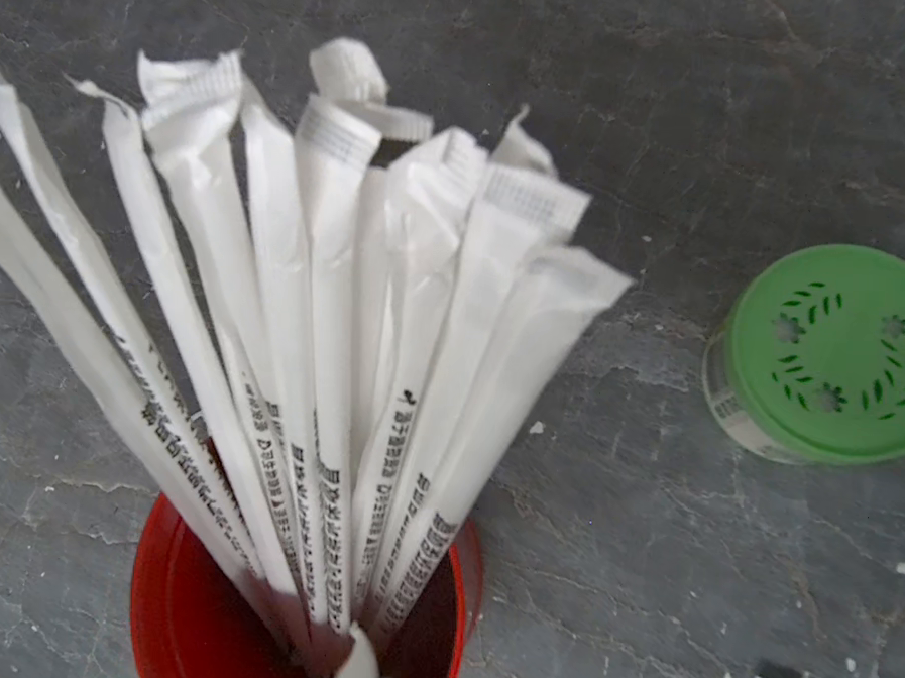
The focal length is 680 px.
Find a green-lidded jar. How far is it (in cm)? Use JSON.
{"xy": [834, 358], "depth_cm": 22.0}
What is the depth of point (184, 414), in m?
0.160
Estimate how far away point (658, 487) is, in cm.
26.8
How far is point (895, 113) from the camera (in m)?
0.278
